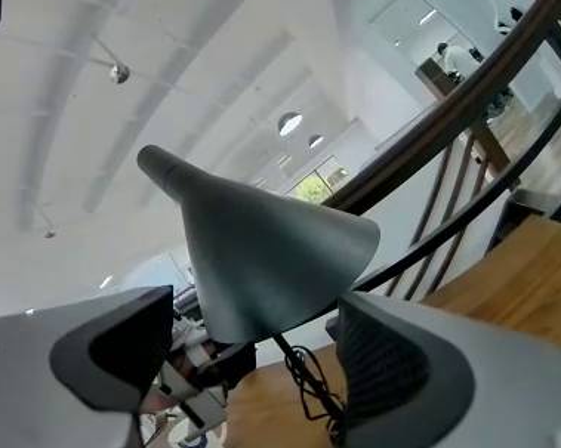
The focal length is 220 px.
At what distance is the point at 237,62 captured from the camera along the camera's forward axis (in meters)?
3.15

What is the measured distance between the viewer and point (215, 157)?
5209 mm

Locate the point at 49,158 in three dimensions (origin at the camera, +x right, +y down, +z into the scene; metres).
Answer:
(-3.361, -0.809, 2.172)

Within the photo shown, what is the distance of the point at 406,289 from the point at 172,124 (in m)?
4.17

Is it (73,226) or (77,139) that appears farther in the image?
(73,226)

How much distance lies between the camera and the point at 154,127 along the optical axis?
10.678 ft

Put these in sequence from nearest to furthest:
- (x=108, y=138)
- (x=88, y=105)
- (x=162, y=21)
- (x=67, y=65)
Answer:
(x=67, y=65), (x=162, y=21), (x=88, y=105), (x=108, y=138)

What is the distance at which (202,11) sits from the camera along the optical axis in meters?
1.93

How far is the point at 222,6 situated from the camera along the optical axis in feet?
6.68

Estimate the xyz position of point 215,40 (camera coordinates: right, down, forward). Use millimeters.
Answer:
(-892, -2636, 2471)

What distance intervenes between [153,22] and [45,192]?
3.25 metres

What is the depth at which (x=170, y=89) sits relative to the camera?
8.960ft

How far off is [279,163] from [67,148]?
5.39 metres

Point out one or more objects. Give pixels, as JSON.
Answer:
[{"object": "black cable", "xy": [313, 380]}]

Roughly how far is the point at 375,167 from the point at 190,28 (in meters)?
3.18

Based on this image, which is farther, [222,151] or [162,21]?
[222,151]

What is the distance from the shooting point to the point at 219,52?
2.72 meters

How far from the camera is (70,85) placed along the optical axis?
1564 millimetres
